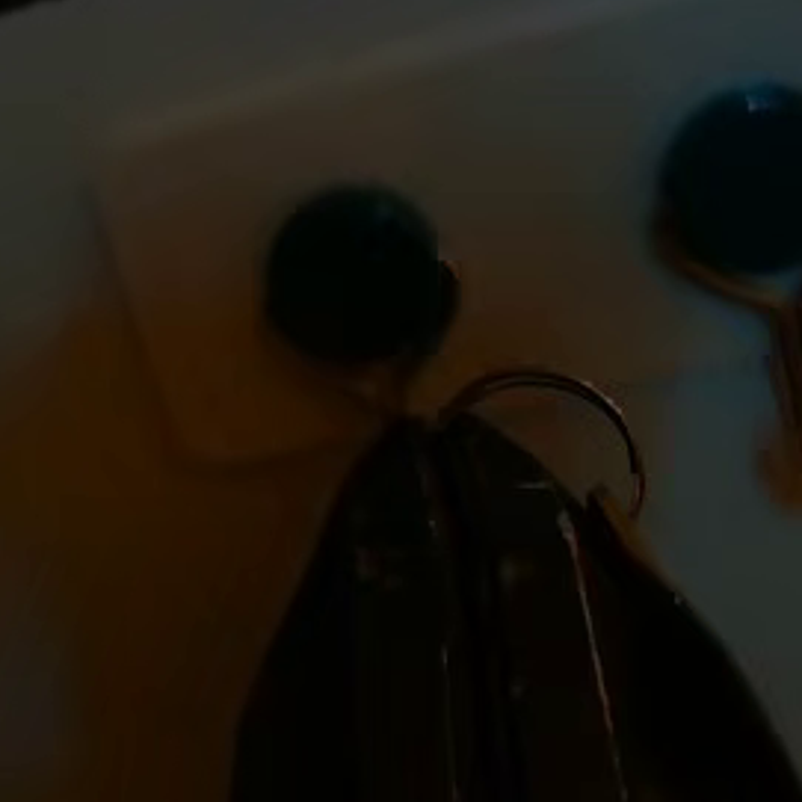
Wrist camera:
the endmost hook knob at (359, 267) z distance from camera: 14 cm
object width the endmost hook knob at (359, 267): 2 cm
